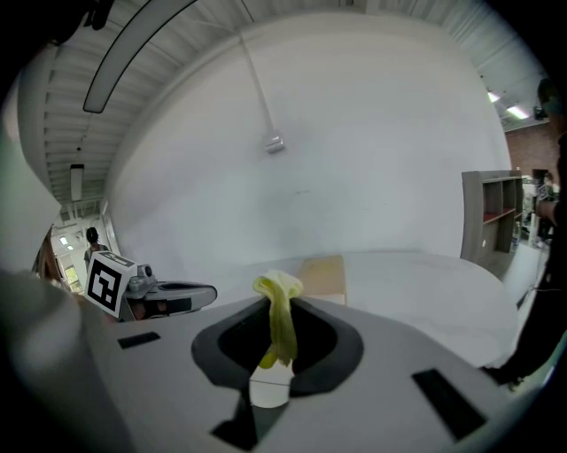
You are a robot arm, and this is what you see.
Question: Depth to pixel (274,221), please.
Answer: 66.3 cm

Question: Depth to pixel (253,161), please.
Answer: 61.8 cm

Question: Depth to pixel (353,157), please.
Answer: 51.1 cm

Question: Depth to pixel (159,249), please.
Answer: 99.2 cm

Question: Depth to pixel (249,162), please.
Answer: 62.4 cm

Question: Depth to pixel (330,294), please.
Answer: 30.7 cm

